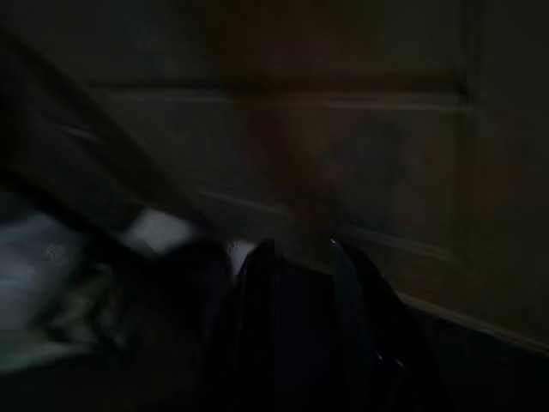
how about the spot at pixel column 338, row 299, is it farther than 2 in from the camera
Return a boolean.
True

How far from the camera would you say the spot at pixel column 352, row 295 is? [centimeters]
Approximately 8.5 cm

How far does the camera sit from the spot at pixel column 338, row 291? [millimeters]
Approximately 94 mm

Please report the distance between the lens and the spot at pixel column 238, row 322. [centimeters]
Approximately 7.5 cm

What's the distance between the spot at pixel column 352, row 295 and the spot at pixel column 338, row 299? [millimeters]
Approximately 9 mm

